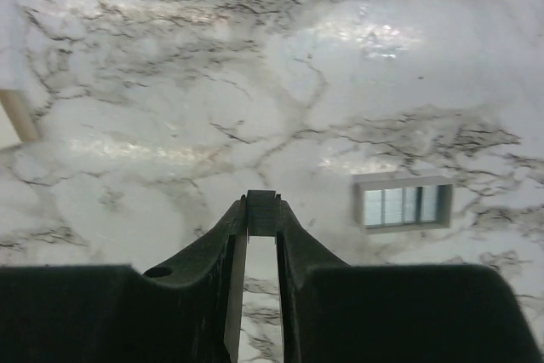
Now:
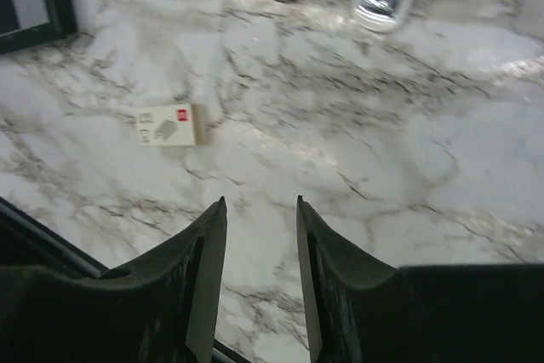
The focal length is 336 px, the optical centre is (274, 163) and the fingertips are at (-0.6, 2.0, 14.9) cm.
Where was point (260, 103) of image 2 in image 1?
[94, 68]
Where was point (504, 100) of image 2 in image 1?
[347, 0]
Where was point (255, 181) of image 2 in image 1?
[120, 165]
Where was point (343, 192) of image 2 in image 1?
[223, 143]
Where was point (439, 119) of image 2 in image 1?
[294, 35]
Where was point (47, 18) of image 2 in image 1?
out of view
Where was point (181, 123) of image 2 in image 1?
out of view
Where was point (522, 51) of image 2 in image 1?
out of view
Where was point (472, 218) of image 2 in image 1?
[352, 127]
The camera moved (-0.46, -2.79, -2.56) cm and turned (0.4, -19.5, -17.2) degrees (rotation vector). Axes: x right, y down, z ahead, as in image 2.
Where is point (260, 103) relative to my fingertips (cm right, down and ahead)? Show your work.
Match in image 1: (94, 68)
Lens distortion: small
Without the rotation = (94, 68) rotated by (-0.4, 19.5, 17.2) degrees = (252, 51)
Disparity in y = 51 - 103 = -52 px
Pixels from centre = 51 - 163 = -112 px
Depth = (focal length * move down - pixels from centre * move ahead) / disparity = (336 * (-2.79) - (-112) * (-2.56)) / (-52) = (-937.44 - 286.72) / (-52) = -1224.16 / (-52) = 23.5 cm
Right of the camera = (x - centre x) * depth / focal length = (260 - 274) * 23.5 / 336 = -1.0 cm
Down from the camera = (y - centre y) * depth / focal length = (103 - 163) * 23.5 / 336 = -4.2 cm
From the fingertips = (right, down, depth) - fingertips = (-1.0, -4.2, 23.5) - (-0.6, 2.0, 14.9) = (-0.4, -6.2, 8.6) cm
Between the fingers? no
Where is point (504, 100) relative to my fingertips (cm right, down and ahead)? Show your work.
Match in image 1: (347, 0)
Lens distortion: small
Without the rotation = (347, 0) rotated by (-0.4, 19.5, 17.2) degrees = (536, 27)
Disparity in y = 27 - 100 = -73 px
Pixels from centre = 27 - 163 = -136 px
Depth = (focal length * move down - pixels from centre * move ahead) / disparity = (336 * (-2.79) - (-136) * (-2.56)) / (-73) = (-937.44 - 348.16) / (-73) = -1285.6 / (-73) = 17.6 cm
Right of the camera: about 12.3 cm
Down from the camera: about -3.3 cm
From the fingertips = (right, down, depth) - fingertips = (12.3, -3.3, 17.6) - (-0.6, 2.0, 14.9) = (12.9, -5.3, 2.7) cm
Between the fingers? no
